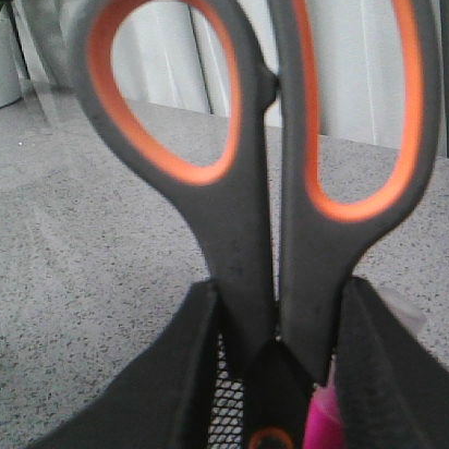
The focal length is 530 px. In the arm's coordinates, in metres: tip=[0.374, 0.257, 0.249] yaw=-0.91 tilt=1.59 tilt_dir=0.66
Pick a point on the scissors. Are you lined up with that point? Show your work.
Scissors: pixel (258, 232)
Where the gripper would land if it went straight down: (286, 321)
Error right in the image ≈ -0.002 m
Error up in the image ≈ -0.010 m, ignoring height (the point only appears above the landing spot because of the viewpoint)
Image right, in the arm's axes = (cos(yaw), sin(yaw)) = (cos(-0.91), sin(-0.91)) = (0.614, -0.790)
Image up, in the arm's axes = (-sin(yaw), cos(yaw)) = (0.790, 0.614)
Move = error right × image right + error up × image up = -0.002 × (0.614, -0.790) + (-0.010) × (0.790, 0.614) = (-0.009, -0.005) m
Goal = tip + move = (0.374, 0.257) + (-0.009, -0.005) = (0.365, 0.252) m
Length of the move = √((-0.009)² + (-0.005)²) = 0.010 m
Lined up (within 0.02 m)? 0.010 < 0.02, so yes
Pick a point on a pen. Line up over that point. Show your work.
Pen: pixel (325, 422)
Where the gripper would land if it went straight down: (286, 321)
Error right in the image ≈ 0.004 m
Error up in the image ≈ 0.003 m
Image right, in the arm's axes = (cos(yaw), sin(yaw)) = (cos(-0.91), sin(-0.91)) = (0.614, -0.790)
Image up, in the arm's axes = (-sin(yaw), cos(yaw)) = (0.790, 0.614)
Move = error right × image right + error up × image up = 0.004 × (0.614, -0.790) + 0.003 × (0.790, 0.614) = (0.005, -0.001) m
Goal = tip + move = (0.374, 0.257) + (0.005, -0.001) = (0.379, 0.256) m
Length of the move = √(0.005² + (-0.001)²) = 0.005 m
Lined up before the move (within 0.02 m)? 0.005 < 0.02, so yes
